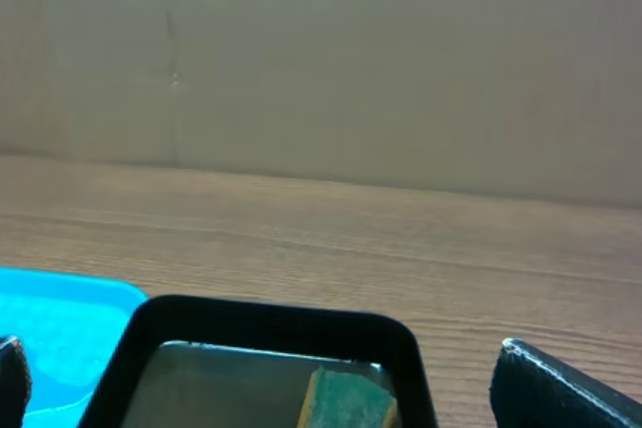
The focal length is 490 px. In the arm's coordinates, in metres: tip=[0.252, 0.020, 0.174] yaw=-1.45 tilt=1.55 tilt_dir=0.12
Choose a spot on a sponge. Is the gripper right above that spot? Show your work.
Sponge: at (349, 407)
Where the gripper would land: below the picture
Gap right in the picture ≈ 0.057 m
Gap up in the picture ≈ 0.121 m
Picture right, in the arm's axes = (cos(yaw), sin(yaw)) = (cos(-1.45), sin(-1.45)) = (0.121, -0.993)
Picture up, in the arm's axes = (-sin(yaw), cos(yaw)) = (0.993, 0.121)
Move = gap right * picture right + gap up * picture up = 0.057 * (0.121, -0.993) + 0.121 * (0.993, 0.121) = (0.127, -0.042) m
New position = tip + move = (0.252, 0.020) + (0.127, -0.042) = (0.379, -0.022) m
Length of the move = sqrt(0.127^2 + (-0.042)^2) = 0.134 m
Lined up (within 0.02 m)? 0.134 >= 0.02, so no
